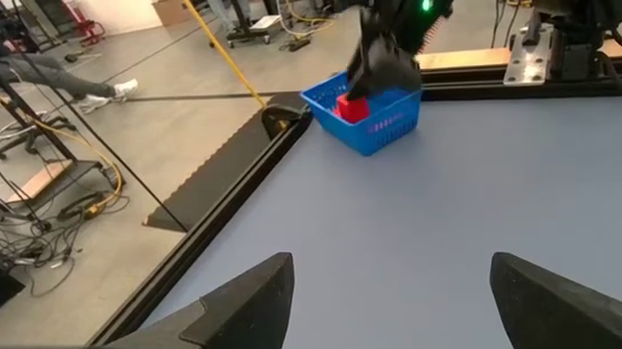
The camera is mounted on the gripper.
The red bar block — how much sideways and how much up or down to line up? Don't use digits.
Answer:
left: two centimetres, up: two centimetres
Fingertips: closer than 20 centimetres to the basket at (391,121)?
Answer:
no
Estimate how far from the lens the red bar block is. Don't use digits.
Answer:
forty-six centimetres
